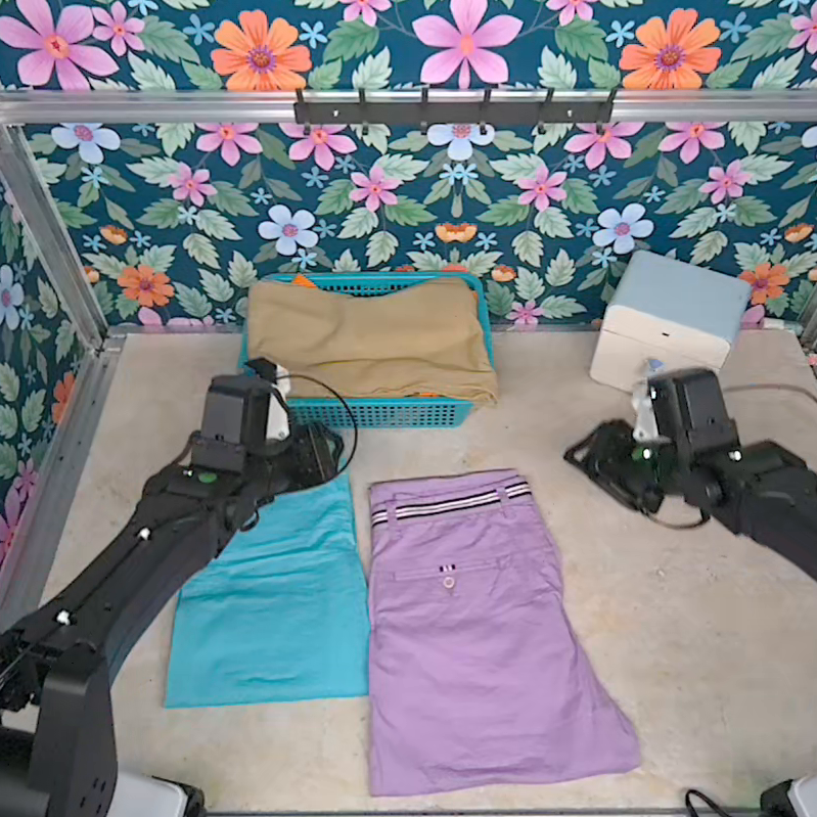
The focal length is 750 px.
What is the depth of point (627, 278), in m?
1.079
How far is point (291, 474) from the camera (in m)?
0.774
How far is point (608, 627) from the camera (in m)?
0.915
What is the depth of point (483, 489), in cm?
101.1
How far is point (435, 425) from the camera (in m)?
1.089
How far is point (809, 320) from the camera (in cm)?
122.5
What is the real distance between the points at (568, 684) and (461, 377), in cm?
40.5
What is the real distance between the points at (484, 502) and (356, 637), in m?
0.242
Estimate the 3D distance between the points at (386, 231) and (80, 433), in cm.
55.5
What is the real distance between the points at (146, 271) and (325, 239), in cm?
29.1
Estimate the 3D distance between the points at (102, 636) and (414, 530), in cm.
53.9
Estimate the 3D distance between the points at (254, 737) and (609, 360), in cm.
69.2
